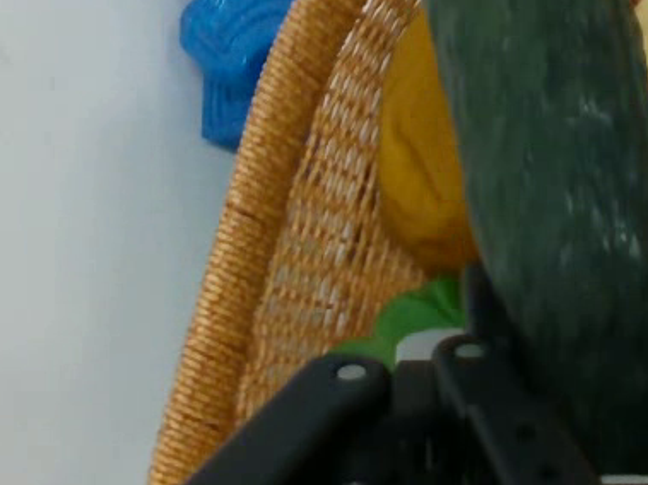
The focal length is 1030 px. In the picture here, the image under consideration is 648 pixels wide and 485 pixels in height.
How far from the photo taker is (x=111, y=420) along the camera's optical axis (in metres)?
0.527

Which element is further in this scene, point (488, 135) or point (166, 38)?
point (166, 38)

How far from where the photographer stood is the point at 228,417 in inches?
13.25

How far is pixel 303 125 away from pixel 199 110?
0.257 meters

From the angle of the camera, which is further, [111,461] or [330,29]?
[111,461]

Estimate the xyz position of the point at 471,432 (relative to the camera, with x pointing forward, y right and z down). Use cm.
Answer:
(12.3, 1.7, 2.3)

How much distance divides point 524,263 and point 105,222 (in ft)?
1.322

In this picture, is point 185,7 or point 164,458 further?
point 185,7

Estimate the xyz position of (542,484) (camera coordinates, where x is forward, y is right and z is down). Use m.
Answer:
(0.108, 0.023, 0.025)

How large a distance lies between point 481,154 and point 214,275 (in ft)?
0.587

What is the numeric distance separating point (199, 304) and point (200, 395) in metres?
0.028

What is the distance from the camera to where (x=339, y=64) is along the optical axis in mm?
342

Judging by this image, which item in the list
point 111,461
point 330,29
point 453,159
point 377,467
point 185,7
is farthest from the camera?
point 185,7

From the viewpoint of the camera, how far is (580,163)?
14.8cm

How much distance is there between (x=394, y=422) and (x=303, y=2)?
210mm

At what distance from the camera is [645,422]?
0.150 metres

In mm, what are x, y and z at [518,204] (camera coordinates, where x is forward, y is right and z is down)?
(151, 29, -6)

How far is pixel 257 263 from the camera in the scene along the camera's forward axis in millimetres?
333

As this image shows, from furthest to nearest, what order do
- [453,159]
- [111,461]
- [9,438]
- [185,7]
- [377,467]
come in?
[185,7] → [111,461] → [9,438] → [453,159] → [377,467]

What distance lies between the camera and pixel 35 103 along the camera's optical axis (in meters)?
0.500

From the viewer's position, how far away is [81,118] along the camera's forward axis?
20.52 inches

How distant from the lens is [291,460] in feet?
0.407

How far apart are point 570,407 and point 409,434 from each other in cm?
2.6
